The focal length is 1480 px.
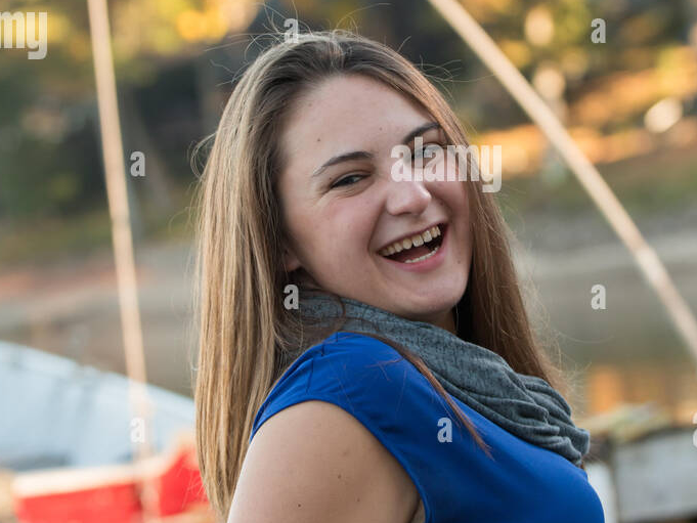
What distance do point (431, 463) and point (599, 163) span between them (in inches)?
1270

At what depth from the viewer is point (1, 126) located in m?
36.7

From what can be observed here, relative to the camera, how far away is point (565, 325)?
2259 centimetres

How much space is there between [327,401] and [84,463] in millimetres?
8464

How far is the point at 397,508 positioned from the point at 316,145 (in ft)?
1.44

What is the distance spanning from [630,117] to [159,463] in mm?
27221

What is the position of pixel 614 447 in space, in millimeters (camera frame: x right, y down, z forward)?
(1606, 1126, 8900)

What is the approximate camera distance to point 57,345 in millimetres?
28220

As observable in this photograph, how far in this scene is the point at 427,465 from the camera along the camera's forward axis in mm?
1491

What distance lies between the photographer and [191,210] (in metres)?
2.48

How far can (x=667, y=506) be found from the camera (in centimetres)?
902

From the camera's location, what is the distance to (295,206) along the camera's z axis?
5.54ft

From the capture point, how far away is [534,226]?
31269 millimetres

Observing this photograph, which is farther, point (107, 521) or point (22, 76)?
point (22, 76)

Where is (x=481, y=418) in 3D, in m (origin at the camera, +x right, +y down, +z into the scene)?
(0.14, 0.17, 1.61)

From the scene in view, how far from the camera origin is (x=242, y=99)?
69.1 inches

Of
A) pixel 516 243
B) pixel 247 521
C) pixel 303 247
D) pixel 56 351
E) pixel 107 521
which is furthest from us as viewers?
pixel 56 351

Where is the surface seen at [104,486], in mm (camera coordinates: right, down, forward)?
(-1421, 1316, 8833)

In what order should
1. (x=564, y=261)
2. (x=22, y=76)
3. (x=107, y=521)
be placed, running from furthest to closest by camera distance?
(x=22, y=76)
(x=564, y=261)
(x=107, y=521)

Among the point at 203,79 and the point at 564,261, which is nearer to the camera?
the point at 564,261

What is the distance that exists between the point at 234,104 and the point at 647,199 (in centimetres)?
2925

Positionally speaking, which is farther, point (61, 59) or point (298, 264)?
point (61, 59)

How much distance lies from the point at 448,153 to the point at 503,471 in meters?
0.42
